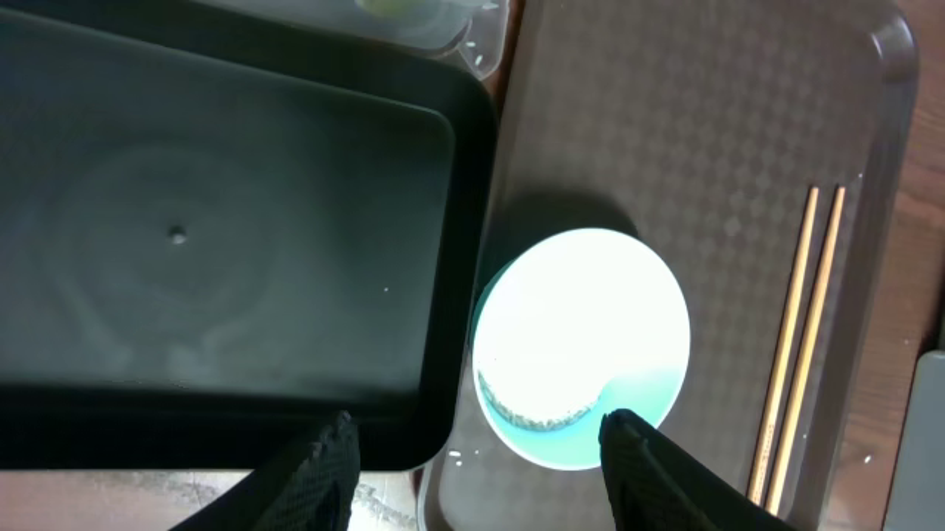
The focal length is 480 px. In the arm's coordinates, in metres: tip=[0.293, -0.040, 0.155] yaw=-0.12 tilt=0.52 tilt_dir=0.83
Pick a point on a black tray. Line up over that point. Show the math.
Black tray: pixel (247, 157)
Where the gripper would land: (374, 317)
Error right in the image ≈ -0.061 m
Error up in the image ≈ 0.078 m
Image right, in the arm's axes = (cos(yaw), sin(yaw)) = (cos(-0.12), sin(-0.12)) = (0.993, -0.120)
Image up, in the arm's axes = (-sin(yaw), cos(yaw)) = (0.120, 0.993)
Move = error right × image right + error up × image up = -0.061 × (0.993, -0.120) + 0.078 × (0.120, 0.993) = (-0.051, 0.085) m
New position = tip + move = (0.293, -0.040) + (-0.051, 0.085) = (0.242, 0.045) m
Distance to move = √((-0.051)² + 0.085²) = 0.099 m
Lined up to begin with (within 0.02 m)? 0.099 ≥ 0.02, so no
